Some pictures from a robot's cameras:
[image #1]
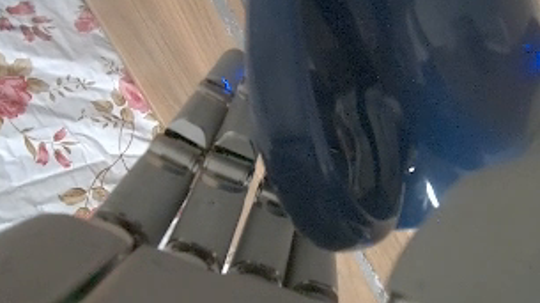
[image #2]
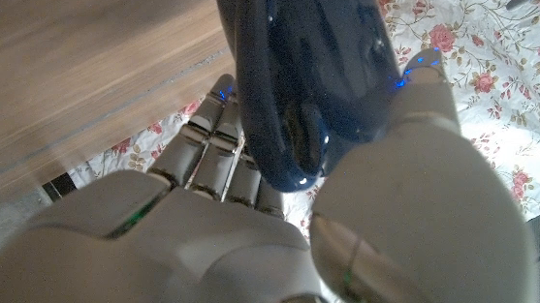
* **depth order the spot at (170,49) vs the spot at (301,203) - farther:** the spot at (301,203)
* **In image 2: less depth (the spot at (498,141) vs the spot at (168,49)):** the spot at (168,49)
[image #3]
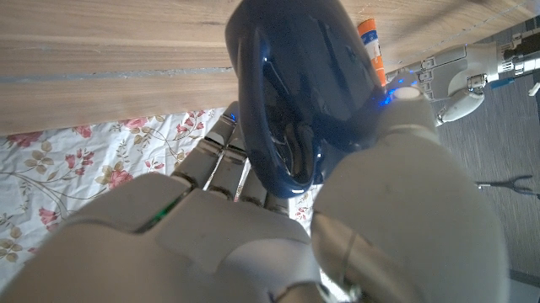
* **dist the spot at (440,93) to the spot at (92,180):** 0.809 m
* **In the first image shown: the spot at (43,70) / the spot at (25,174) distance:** 0.125 m
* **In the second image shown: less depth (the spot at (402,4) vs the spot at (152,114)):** the spot at (152,114)
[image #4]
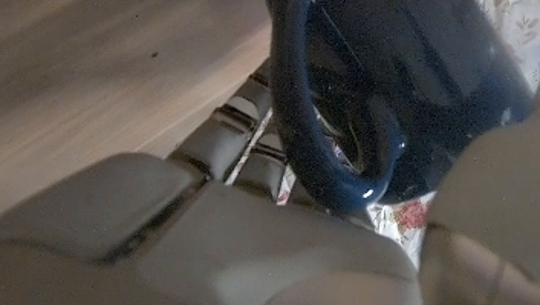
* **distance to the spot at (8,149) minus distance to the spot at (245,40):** -0.044 m
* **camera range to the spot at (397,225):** 0.626 m
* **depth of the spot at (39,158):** 0.200 m
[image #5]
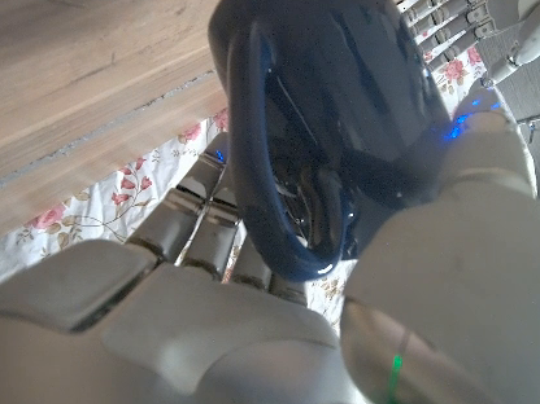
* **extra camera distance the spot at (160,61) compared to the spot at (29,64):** 0.093 m
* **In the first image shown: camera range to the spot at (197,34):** 0.420 m
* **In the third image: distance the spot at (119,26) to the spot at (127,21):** 0.012 m
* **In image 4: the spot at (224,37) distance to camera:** 0.193 m
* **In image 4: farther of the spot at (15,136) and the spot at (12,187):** the spot at (12,187)
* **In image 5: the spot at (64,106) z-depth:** 0.236 m
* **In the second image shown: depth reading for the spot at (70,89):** 0.212 m
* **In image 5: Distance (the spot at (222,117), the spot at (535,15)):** 0.512 m
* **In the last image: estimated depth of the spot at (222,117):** 0.642 m
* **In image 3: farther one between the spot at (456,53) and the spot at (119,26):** the spot at (456,53)
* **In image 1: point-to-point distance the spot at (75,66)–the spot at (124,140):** 0.106 m
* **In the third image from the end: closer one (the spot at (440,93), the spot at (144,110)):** the spot at (440,93)
